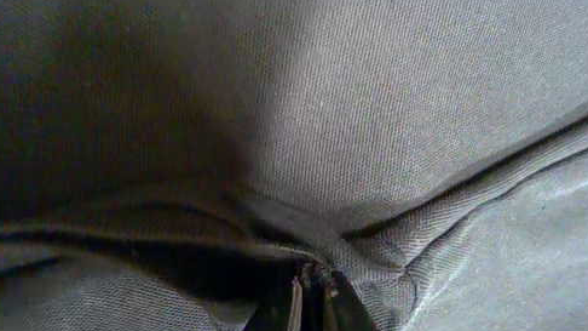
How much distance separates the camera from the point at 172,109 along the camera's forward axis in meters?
0.093

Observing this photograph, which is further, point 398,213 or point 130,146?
point 398,213

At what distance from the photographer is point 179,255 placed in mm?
101

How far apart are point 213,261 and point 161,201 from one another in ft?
0.065

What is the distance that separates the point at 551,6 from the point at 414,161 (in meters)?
0.058

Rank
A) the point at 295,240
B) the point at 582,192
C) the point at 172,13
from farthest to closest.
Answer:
the point at 582,192 > the point at 295,240 > the point at 172,13

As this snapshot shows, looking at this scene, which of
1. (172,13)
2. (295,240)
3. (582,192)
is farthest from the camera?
(582,192)

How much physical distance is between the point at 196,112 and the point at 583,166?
0.122 m

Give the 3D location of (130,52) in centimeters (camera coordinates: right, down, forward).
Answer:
(-3.6, -2.5, 8.6)

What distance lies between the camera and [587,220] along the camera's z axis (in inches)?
5.23

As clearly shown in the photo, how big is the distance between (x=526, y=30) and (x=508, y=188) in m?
0.047

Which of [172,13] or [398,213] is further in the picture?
[398,213]

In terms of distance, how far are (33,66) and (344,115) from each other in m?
0.071

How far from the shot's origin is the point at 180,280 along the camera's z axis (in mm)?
104

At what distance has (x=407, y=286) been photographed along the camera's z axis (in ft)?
0.399

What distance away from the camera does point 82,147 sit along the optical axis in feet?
0.305

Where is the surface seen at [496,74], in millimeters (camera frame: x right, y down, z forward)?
(58, -26, 108)

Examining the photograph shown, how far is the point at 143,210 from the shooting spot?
99 mm

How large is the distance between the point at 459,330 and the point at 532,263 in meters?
0.036

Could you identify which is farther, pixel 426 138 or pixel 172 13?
pixel 426 138

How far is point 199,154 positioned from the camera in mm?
99

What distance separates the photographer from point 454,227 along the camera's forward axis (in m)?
0.120

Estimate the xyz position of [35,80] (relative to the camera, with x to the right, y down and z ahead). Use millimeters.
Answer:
(-55, -18, 85)
